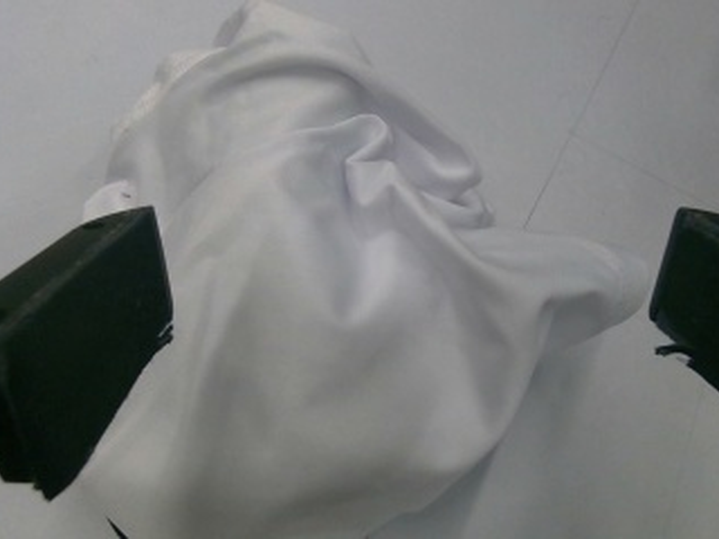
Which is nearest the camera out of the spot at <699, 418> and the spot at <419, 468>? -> The spot at <419, 468>.
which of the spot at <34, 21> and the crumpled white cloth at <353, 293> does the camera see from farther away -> The spot at <34, 21>.
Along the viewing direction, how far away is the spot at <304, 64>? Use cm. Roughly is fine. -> ~15 cm.
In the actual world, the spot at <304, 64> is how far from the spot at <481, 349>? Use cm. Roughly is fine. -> ~10 cm.
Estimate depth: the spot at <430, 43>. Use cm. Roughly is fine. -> ~25 cm.
